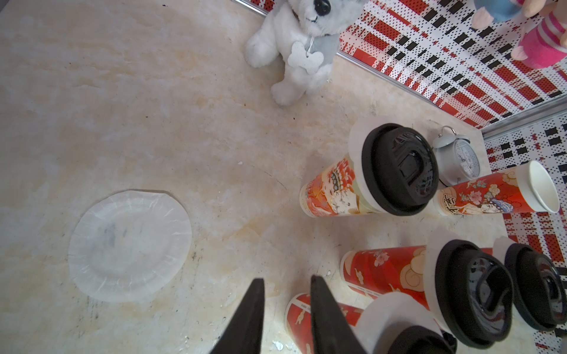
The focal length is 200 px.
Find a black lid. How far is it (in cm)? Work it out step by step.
Position in the image: (400, 172)
Endpoints: (382, 125), (417, 212)
Span in pixels = sqrt((417 - 382)^2 + (212 - 125)^2) = 94 px
True span ≈ 8.7 cm
Depth = focal length * true span / span in pixels = 200 * 8.7 / 94 = 18.5 cm
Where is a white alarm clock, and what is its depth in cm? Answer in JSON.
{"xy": [457, 160], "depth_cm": 48.4}
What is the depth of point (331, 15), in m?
0.248
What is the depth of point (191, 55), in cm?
33.5
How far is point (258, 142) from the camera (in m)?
0.340
